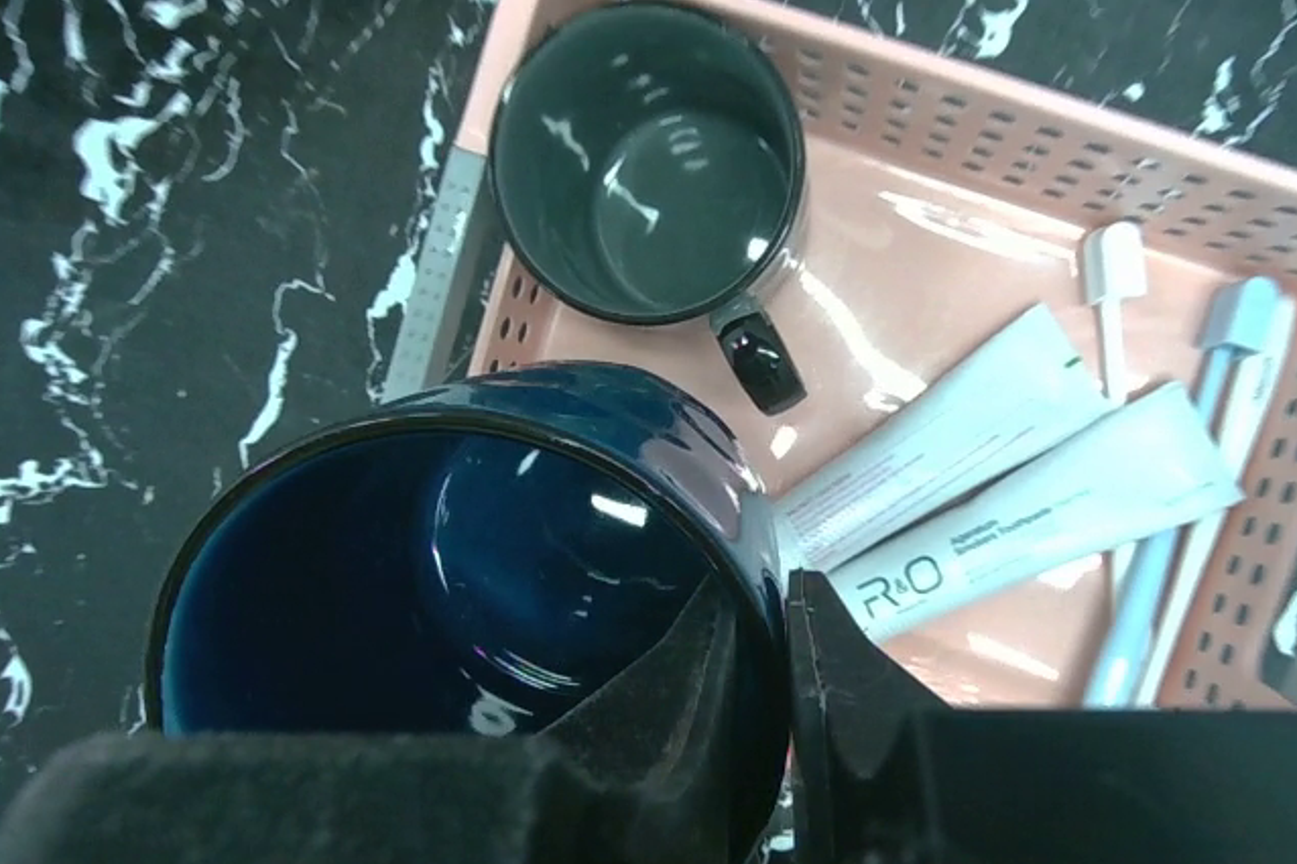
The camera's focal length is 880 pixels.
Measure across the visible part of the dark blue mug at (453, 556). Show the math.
True size ~ 8.0 cm
Opposite edges: (198, 526), (779, 595)
Size in pixels = sqrt((779 - 198)**2 + (595 - 526)**2) = 585 px
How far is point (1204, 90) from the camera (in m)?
0.32
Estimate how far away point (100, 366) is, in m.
0.35
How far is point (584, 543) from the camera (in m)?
0.18
